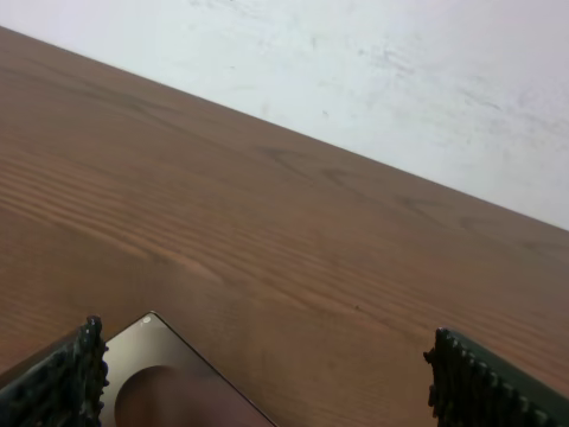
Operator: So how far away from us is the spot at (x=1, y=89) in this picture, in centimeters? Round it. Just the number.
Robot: 42
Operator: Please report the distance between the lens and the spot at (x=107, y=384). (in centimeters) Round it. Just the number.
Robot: 20
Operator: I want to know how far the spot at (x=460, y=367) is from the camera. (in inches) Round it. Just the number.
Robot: 3
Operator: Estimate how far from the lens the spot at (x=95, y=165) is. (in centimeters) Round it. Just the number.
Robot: 37
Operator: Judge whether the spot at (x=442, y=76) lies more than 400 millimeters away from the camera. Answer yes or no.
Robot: Yes.
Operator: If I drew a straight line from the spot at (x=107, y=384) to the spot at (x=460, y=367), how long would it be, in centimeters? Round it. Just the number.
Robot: 19
